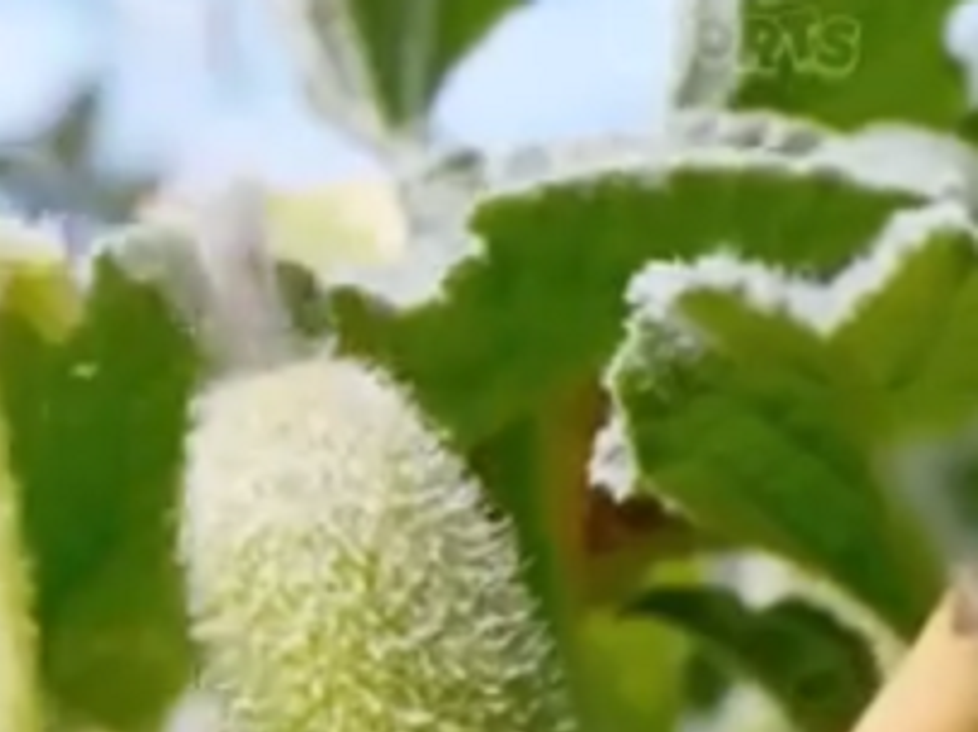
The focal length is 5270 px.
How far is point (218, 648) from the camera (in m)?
0.326
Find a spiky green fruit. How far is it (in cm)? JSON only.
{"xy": [391, 701], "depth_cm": 32.0}
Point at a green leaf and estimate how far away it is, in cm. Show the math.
Location: (581, 270)
Endpoints: (350, 352), (909, 189)
Span in pixels = sqrt((909 - 350)^2 + (352 - 189)^2) = 582 px
Real span ≈ 3.6 cm
Distance = focal length * real span / span in pixels = 5270 * 3.6 / 582 = 32.6 cm
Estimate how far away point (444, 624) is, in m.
0.322
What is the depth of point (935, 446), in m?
0.334
